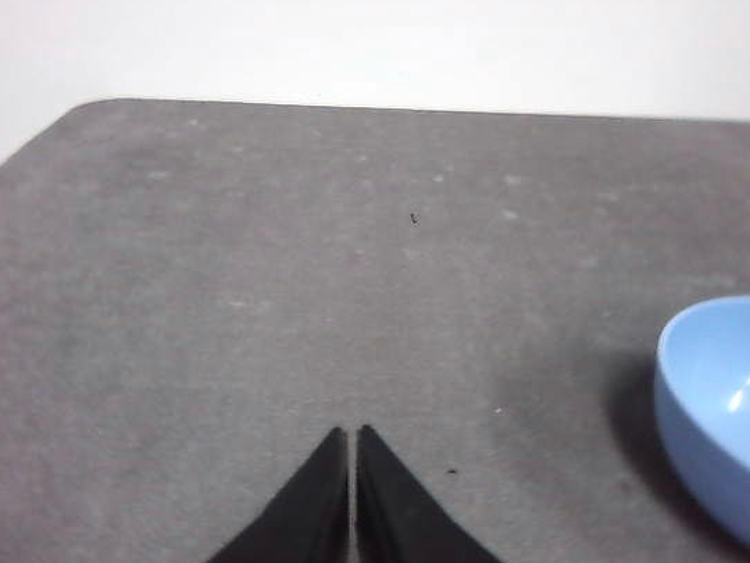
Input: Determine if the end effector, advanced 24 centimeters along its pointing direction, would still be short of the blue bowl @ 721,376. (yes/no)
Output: No.
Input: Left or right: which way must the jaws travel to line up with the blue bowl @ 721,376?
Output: From what I can see, right.
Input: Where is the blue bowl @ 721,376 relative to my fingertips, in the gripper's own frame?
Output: It's 17.3 centimeters to the right, 7.0 centimeters down and 16.2 centimeters forward in the gripper's frame.
